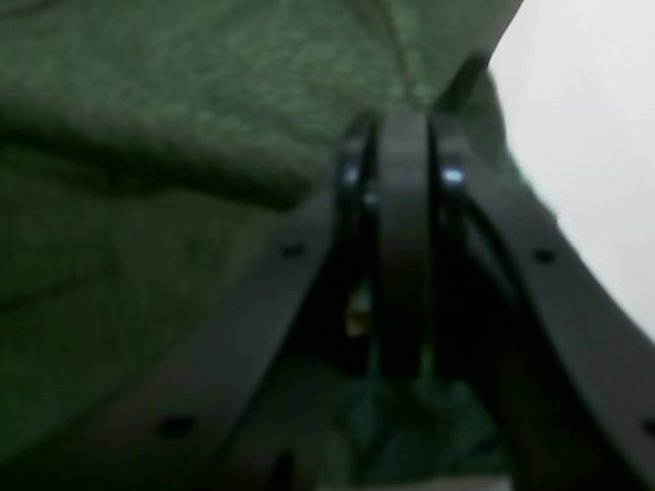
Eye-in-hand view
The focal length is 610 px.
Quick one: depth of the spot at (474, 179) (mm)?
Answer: 97
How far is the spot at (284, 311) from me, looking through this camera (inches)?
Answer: 3.0
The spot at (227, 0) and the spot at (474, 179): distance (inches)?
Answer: 6.3
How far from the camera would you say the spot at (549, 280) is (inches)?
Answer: 3.0
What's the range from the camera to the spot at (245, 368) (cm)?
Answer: 6.7
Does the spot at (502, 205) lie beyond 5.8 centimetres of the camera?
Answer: Yep
